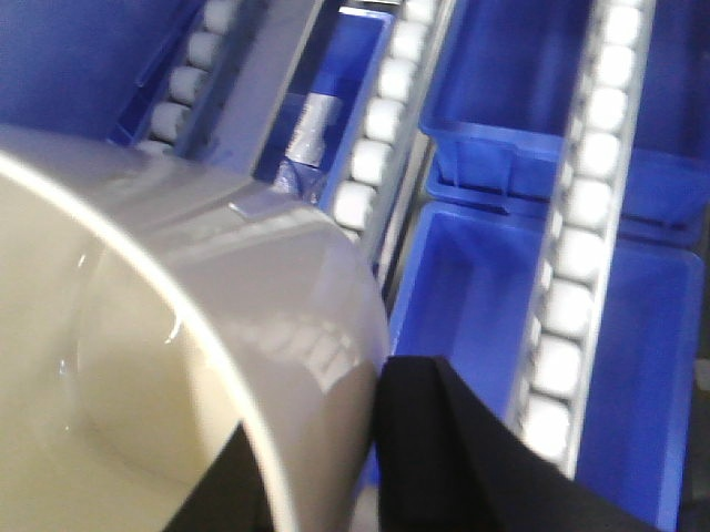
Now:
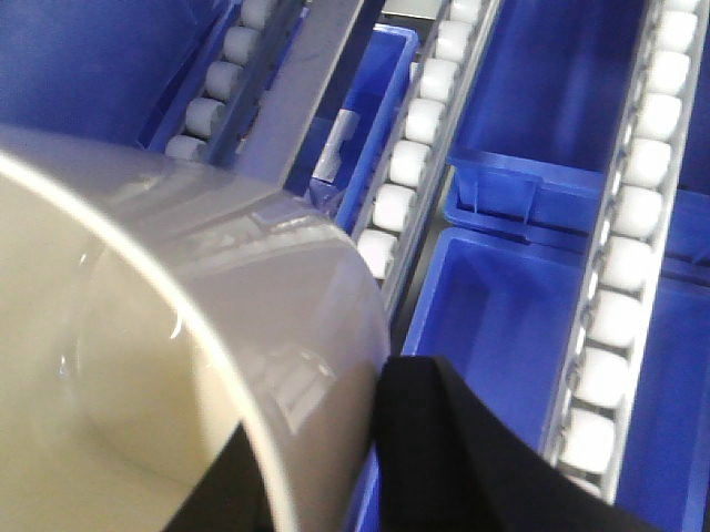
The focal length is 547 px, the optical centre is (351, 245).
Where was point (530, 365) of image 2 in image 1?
[514, 334]
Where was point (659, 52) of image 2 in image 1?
[612, 7]
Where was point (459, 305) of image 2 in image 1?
[444, 281]
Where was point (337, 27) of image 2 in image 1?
out of view
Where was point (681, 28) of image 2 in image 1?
out of view
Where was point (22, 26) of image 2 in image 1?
out of view
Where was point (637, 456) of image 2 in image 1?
[618, 417]
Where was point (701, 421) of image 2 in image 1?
[676, 376]
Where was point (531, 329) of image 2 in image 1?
[514, 301]
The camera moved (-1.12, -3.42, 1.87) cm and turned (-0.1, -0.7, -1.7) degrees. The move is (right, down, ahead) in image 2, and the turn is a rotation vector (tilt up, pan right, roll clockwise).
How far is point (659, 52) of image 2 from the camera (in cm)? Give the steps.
Same point in image 1: (612, 7)
Lens distortion: small
Without the rotation = (612, 7) rotated by (0.1, 0.7, 1.7) degrees = (627, 12)
Disparity in y = 12 - 52 = -40 px
Pixels from centre = 12 - 245 = -233 px
Depth = (focal length * move down - pixels from centre * move ahead) / disparity = (547 * (-3.42) - (-233) * 1.87) / (-40) = (-1870.74 - (-435.71)) / (-40) = -1435.03 / (-40) = 35.9 cm
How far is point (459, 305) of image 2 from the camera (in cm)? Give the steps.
Same point in image 1: (444, 281)
Lens distortion: small
Without the rotation = (444, 281) rotated by (0.1, 0.7, 1.7) degrees = (450, 283)
Disparity in y = 283 - 305 = -22 px
Pixels from centre = 283 - 245 = 38 px
Depth = (focal length * move down - pixels from centre * move ahead) / disparity = (547 * (-3.42) - 38 * 1.87) / (-22) = (-1870.74 - 71.06) / (-22) = -1941.8 / (-22) = 88.3 cm
